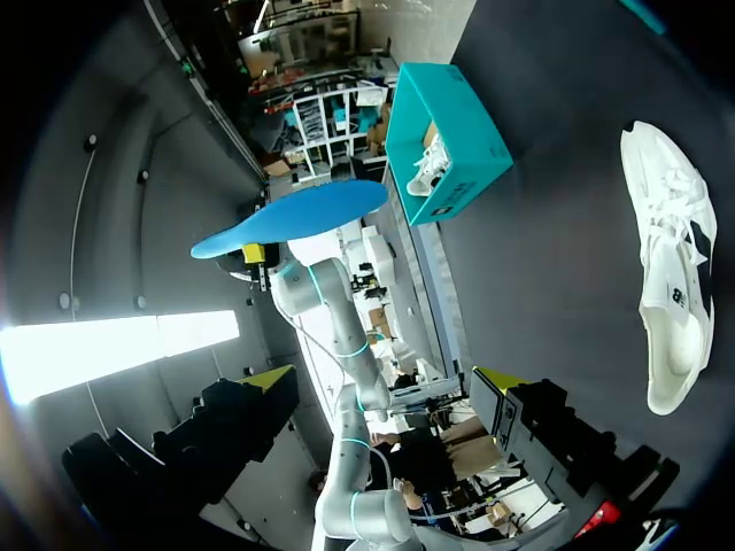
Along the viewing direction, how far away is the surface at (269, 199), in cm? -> 463.0 centimeters
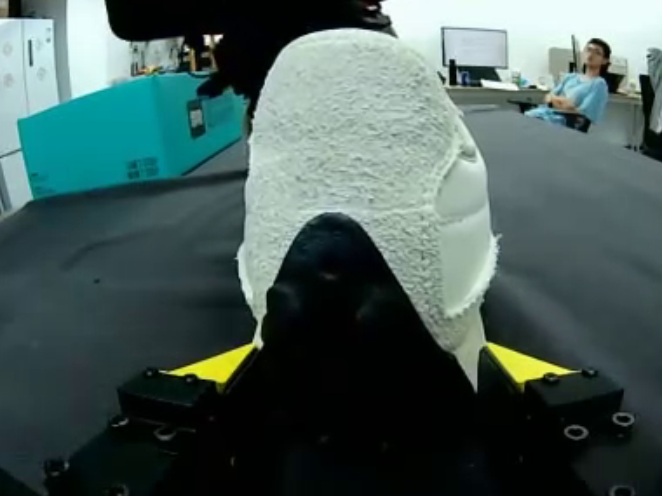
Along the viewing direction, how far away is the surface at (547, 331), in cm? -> 13.6 centimeters
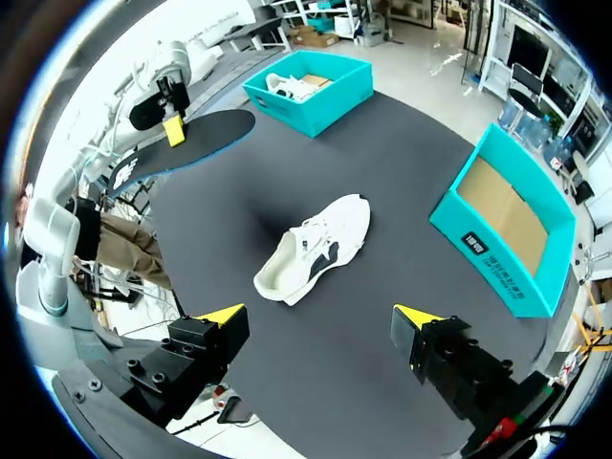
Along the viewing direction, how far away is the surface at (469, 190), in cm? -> 40.4 centimeters
